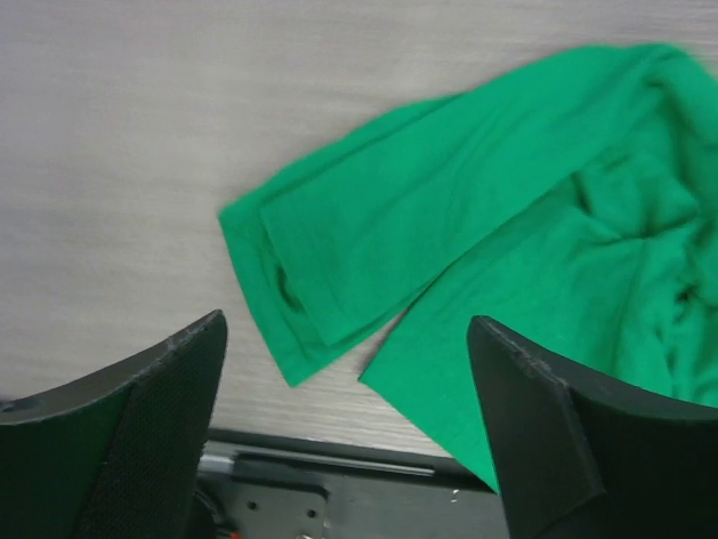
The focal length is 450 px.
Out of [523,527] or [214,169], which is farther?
[214,169]

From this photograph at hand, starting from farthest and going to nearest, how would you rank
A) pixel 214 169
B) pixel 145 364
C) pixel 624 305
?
pixel 214 169, pixel 624 305, pixel 145 364

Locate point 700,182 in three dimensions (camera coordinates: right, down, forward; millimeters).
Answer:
(201, -52, 261)

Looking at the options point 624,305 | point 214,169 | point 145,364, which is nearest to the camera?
point 145,364

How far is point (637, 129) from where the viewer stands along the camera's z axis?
0.27 metres

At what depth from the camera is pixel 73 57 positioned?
0.29 metres

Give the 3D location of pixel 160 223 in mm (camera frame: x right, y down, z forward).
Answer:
(-132, -31, 297)

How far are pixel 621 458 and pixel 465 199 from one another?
225mm

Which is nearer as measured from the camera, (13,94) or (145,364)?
(145,364)

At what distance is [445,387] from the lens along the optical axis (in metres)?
0.29

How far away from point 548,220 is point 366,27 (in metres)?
0.17

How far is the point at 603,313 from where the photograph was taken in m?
0.27

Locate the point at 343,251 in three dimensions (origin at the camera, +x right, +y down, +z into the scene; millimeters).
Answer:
(-10, -11, 287)

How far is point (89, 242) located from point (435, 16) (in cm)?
27.0

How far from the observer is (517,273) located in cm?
27.8

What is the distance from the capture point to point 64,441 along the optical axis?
66 millimetres

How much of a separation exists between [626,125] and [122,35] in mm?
322

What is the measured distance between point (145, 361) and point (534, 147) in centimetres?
24.7

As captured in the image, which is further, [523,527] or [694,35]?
[694,35]

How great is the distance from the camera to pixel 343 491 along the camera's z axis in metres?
0.30

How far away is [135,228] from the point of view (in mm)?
298

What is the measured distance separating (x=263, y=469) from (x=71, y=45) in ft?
1.01

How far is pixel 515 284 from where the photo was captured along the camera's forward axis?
28.0cm
